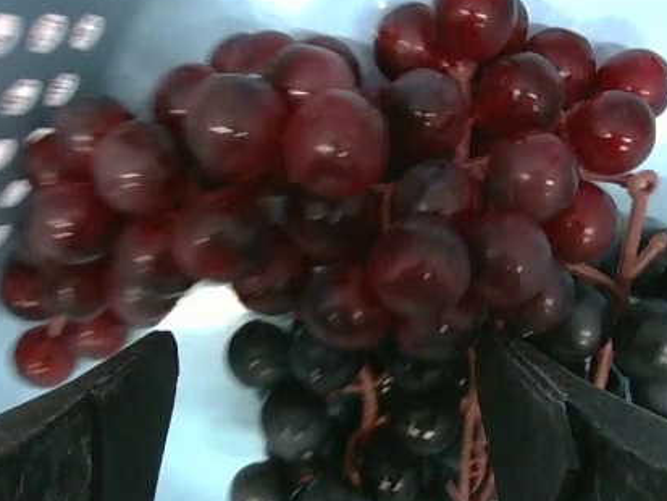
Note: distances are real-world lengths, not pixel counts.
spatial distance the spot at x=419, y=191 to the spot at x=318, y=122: 0.03 metres
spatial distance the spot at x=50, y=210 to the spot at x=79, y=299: 0.03 metres
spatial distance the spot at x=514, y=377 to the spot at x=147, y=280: 0.07 metres
